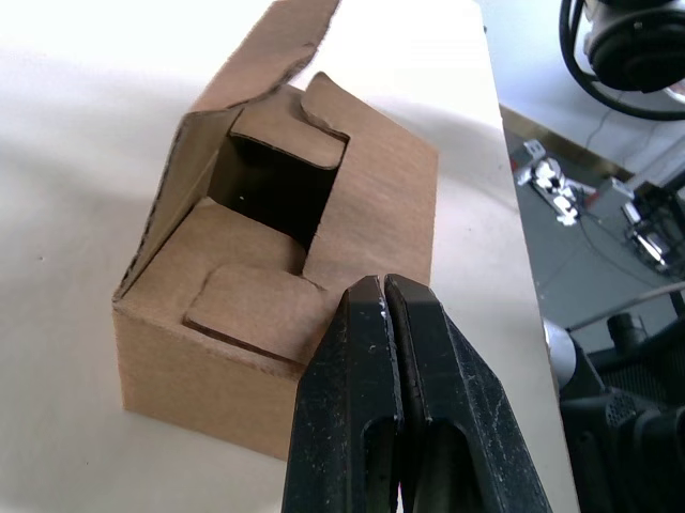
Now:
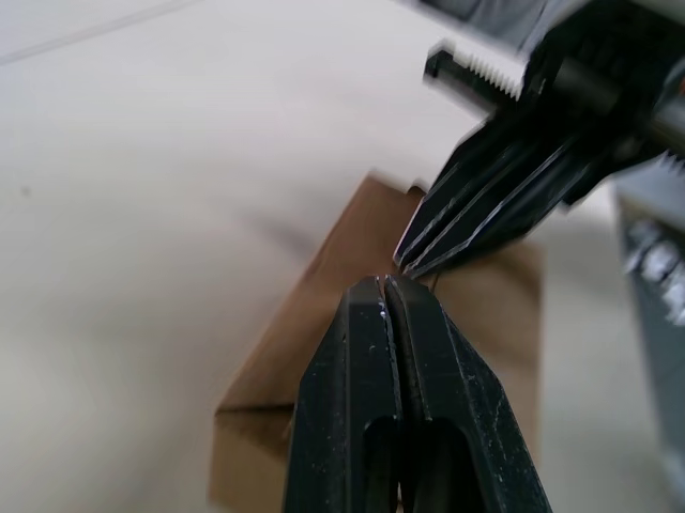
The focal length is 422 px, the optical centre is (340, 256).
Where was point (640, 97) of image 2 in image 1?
out of view
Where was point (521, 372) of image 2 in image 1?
[410, 250]
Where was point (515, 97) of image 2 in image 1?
out of view
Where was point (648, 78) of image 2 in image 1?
out of view
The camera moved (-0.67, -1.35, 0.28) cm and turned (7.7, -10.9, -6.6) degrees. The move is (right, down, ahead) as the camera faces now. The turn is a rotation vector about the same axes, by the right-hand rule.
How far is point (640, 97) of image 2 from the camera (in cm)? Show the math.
In image 1: out of view, so can't triangulate
Depth ≈ 11.2 cm
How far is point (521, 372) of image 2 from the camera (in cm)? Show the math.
In image 1: (410, 250)
Lens distortion: small
With the camera's turn undone = (410, 250) rotated by (-7.7, 10.9, 6.6) degrees = (494, 322)
Disparity in y = 322 - 372 = -50 px
Pixels from centre = 322 - 256 = 66 px
Depth = (focal length · move down - pixels from centre · move ahead) / disparity = (422 · (-1.35) - 66 · 0.28) / (-50) = (-569.7 - 18.48) / (-50) = -588.18 / (-50) = 11.8 cm
